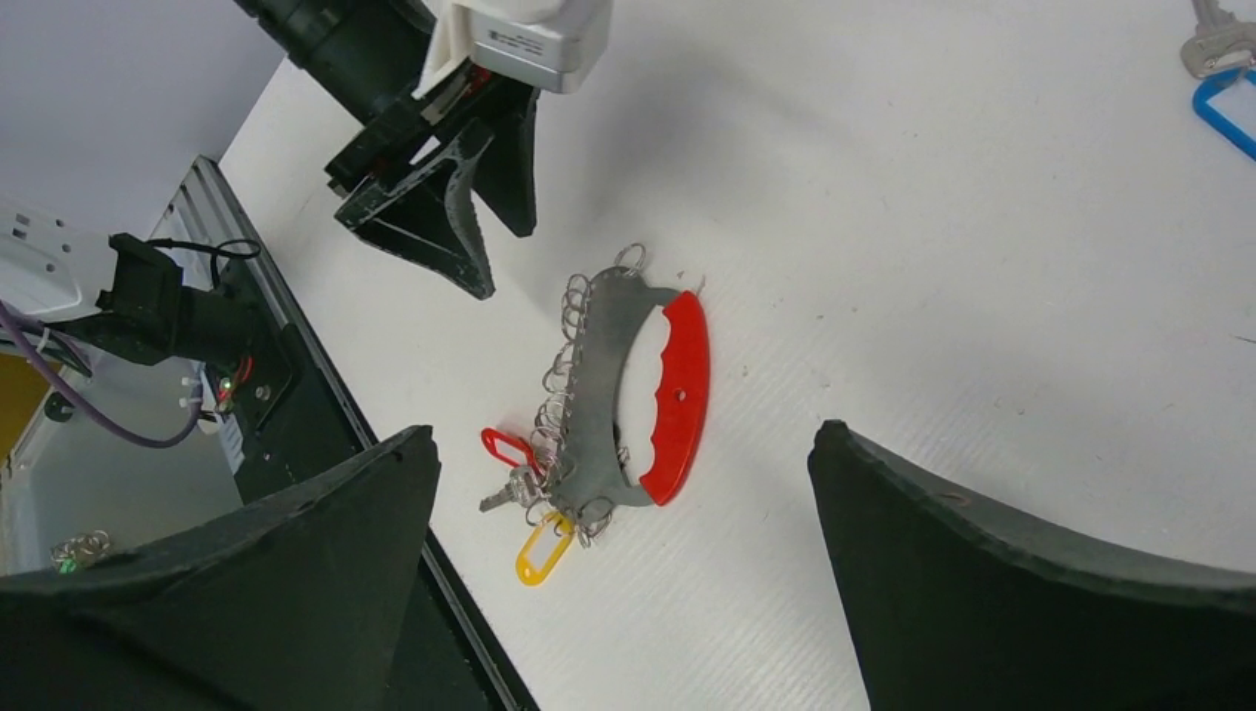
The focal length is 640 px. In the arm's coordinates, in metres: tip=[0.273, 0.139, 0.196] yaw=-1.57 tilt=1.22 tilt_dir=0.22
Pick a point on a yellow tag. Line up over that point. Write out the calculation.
Yellow tag: at (542, 556)
Spot straight below the gripper: (827, 491)
Gap right in the picture: about -0.166 m
Gap up in the picture: about -0.030 m
Picture right, in the arm's axes = (cos(yaw), sin(yaw)) = (cos(-1.57), sin(-1.57)) = (0.001, -1.000)
Picture up, in the arm's axes = (-sin(yaw), cos(yaw)) = (1.000, 0.001)
Move = gap right * picture right + gap up * picture up = -0.166 * (0.001, -1.000) + (-0.030) * (1.000, 0.001) = (-0.030, 0.166) m
Target = tip + move = (0.273, 0.139) + (-0.030, 0.166) = (0.243, 0.305) m
Distance to move = sqrt((-0.030)^2 + 0.166^2) = 0.169 m
Lined up already (within 0.02 m)? 0.169 >= 0.02, so no
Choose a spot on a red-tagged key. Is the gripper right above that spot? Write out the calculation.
Red-tagged key: at (504, 445)
Spot straight below the gripper: (827, 491)
Gap right in the picture: about -0.200 m
Gap up in the picture: about 0.037 m
Picture right, in the arm's axes = (cos(yaw), sin(yaw)) = (cos(-1.57), sin(-1.57)) = (0.001, -1.000)
Picture up, in the arm's axes = (-sin(yaw), cos(yaw)) = (1.000, 0.001)
Move = gap right * picture right + gap up * picture up = -0.200 * (0.001, -1.000) + 0.037 * (1.000, 0.001) = (0.037, 0.200) m
Target = tip + move = (0.273, 0.139) + (0.037, 0.200) = (0.310, 0.339) m
Distance to move = sqrt(0.037^2 + 0.200^2) = 0.203 m
Lined up (within 0.02 m)? 0.203 >= 0.02, so no
